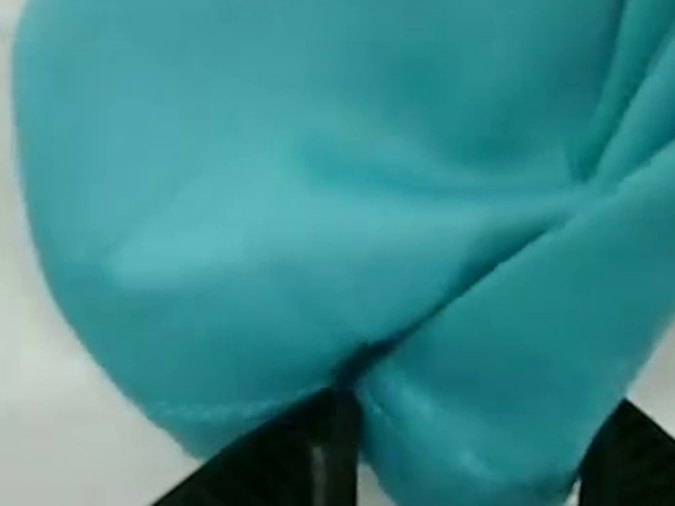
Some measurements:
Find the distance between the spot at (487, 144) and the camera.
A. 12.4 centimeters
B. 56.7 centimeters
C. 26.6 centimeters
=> A.
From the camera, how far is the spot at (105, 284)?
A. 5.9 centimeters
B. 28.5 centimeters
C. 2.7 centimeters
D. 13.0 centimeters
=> D.
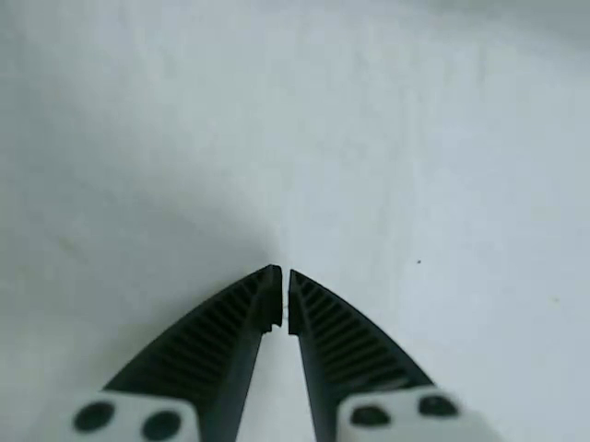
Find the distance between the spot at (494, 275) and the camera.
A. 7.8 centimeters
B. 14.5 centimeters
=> B.
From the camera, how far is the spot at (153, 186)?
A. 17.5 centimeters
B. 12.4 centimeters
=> B.
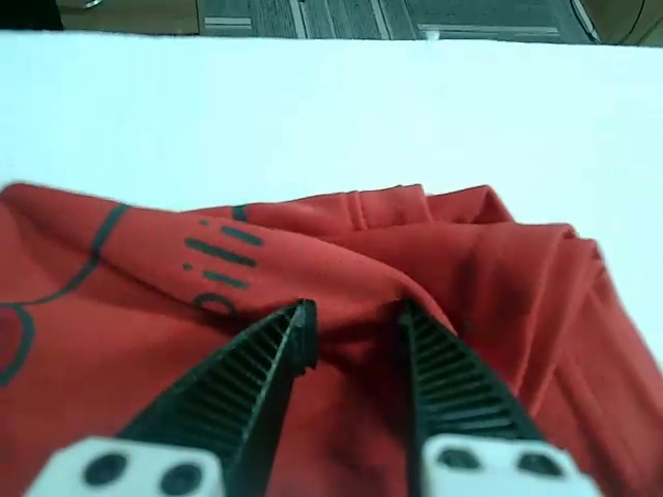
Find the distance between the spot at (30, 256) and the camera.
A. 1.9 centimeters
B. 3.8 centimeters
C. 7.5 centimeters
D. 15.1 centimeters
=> D.
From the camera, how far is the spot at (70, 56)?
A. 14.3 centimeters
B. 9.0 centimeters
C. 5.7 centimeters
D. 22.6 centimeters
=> D.
